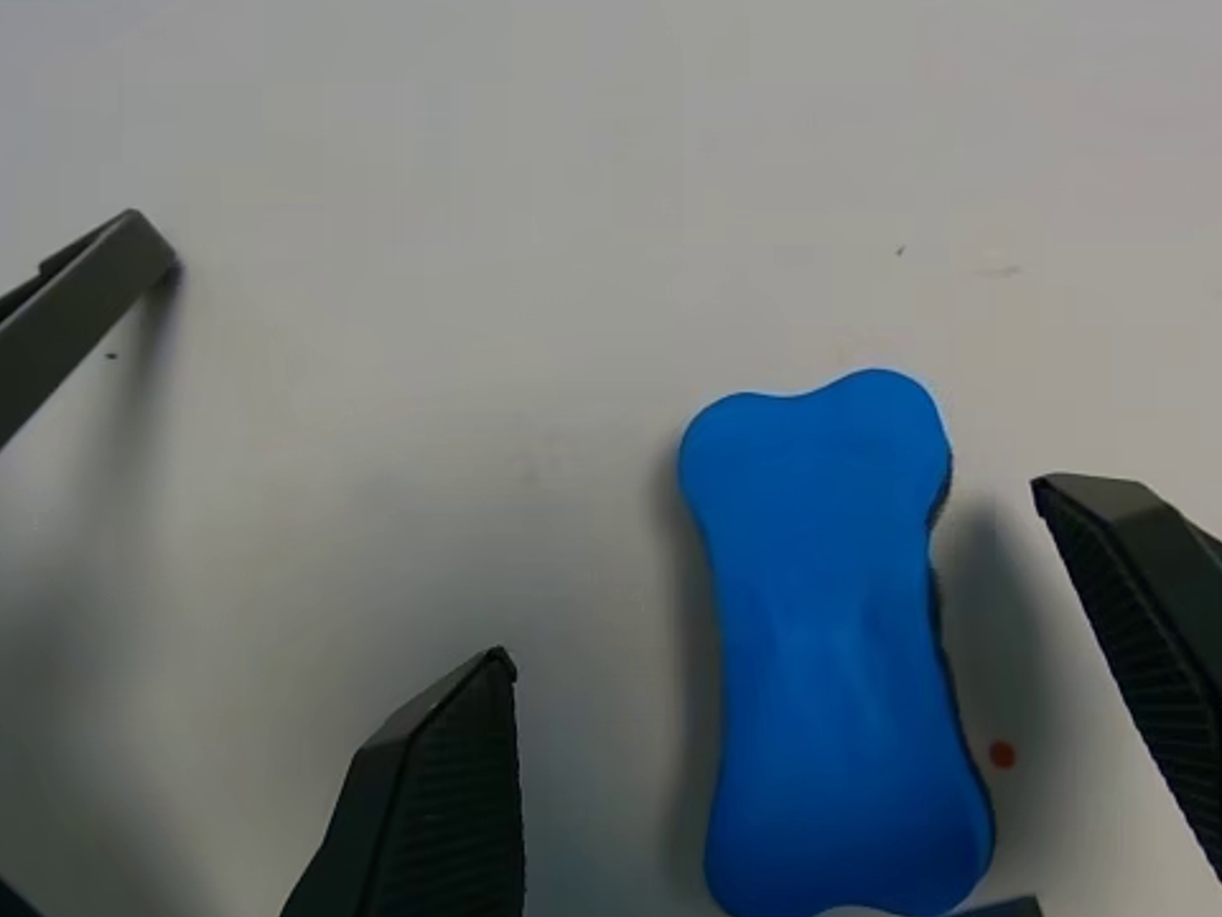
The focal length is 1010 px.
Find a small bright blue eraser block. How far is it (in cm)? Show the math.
Pixel: (849, 798)
Edge pixels: (811, 393), (853, 903)
Apparent size = sqrt((853 - 811)^2 + (903 - 393)^2) = 512 px
Physical size: about 7.1 cm
Distance from the camera = focal length * physical size / apparent size = 1010 * 7.1 / 512 = 14.0 cm
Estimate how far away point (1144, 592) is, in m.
0.095
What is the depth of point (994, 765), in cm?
15.0
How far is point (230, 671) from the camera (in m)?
0.161
